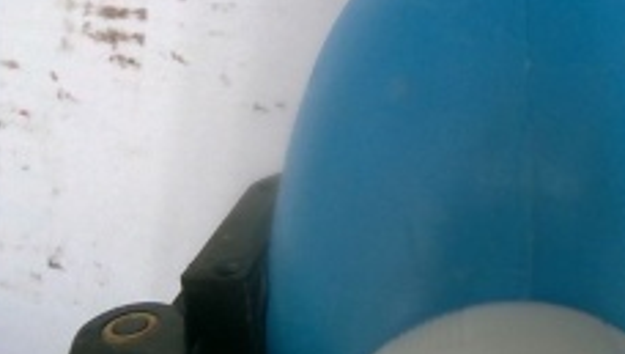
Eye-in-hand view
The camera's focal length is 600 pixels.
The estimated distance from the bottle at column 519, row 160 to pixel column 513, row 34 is 1.6 centimeters.
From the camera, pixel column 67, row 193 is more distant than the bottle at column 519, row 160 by 26.2 centimeters.
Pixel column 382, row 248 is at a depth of 6.8 centimeters.
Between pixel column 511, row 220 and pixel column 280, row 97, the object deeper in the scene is pixel column 280, row 97.
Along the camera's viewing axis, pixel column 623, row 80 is 6.6 centimeters out.
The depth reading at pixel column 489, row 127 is 6.7 centimeters.
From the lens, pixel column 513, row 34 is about 7.0 centimeters away.
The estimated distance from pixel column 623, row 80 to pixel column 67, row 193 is 30.7 centimeters.
